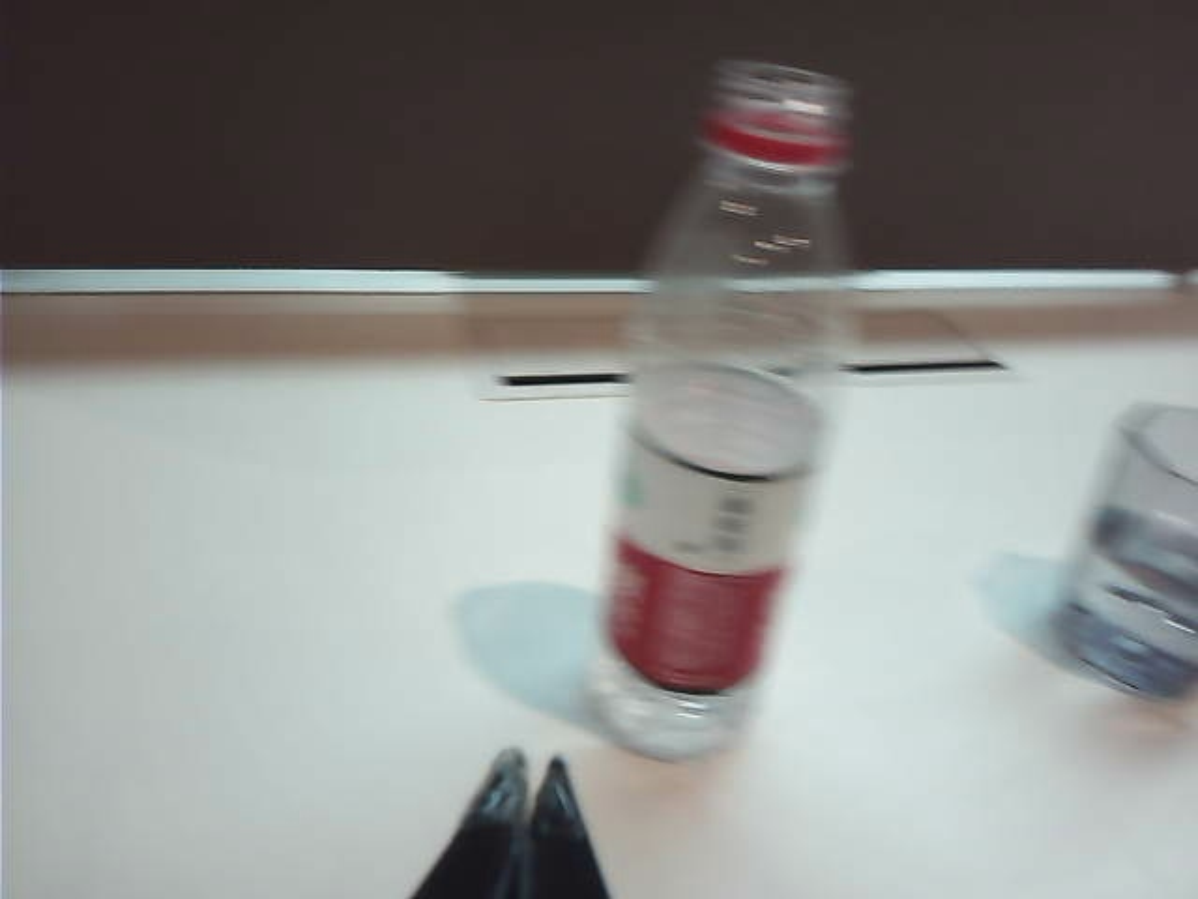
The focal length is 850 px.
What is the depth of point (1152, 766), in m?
0.334
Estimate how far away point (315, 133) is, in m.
0.532
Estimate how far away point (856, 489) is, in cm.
47.2
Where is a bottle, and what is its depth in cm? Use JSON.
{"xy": [734, 332], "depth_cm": 22.2}
